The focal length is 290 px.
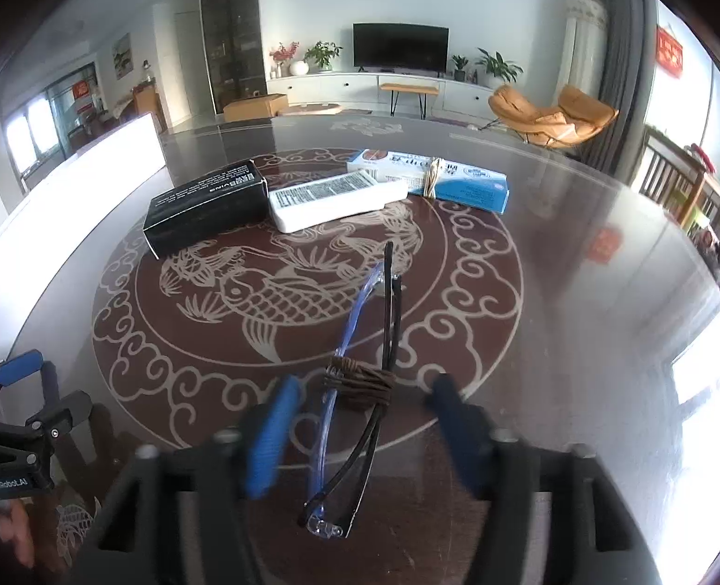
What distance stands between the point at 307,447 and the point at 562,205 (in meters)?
0.35

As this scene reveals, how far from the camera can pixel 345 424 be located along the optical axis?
0.395 feet

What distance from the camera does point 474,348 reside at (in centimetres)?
14.6

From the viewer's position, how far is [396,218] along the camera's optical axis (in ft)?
0.73

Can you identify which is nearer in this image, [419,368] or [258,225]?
[419,368]

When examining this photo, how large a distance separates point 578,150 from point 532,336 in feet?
8.95

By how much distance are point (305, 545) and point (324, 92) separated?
308.1 cm

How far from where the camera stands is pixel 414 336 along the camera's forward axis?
152 millimetres

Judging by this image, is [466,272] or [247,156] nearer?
[466,272]

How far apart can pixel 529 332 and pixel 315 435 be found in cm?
13.5

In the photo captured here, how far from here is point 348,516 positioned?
92mm

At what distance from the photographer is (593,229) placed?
0.771 ft

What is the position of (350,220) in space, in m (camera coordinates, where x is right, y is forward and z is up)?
(-0.007, 0.221, 0.057)

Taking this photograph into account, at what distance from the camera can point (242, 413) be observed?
12.2 cm

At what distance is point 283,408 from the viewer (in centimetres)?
9.1

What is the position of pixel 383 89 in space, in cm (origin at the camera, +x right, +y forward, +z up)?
(19.9, 199.6, 174.6)

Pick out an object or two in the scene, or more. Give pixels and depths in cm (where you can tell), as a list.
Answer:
- orange chair [552,115]: 117.8 cm
- television [400,43]
- white box [335,199]: 21.1 cm
- brown cord [360,382]
- black box [209,205]: 19.0 cm
- blue-and-white box [473,187]: 22.5 cm

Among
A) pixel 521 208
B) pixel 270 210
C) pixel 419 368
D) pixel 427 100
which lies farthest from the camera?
pixel 427 100
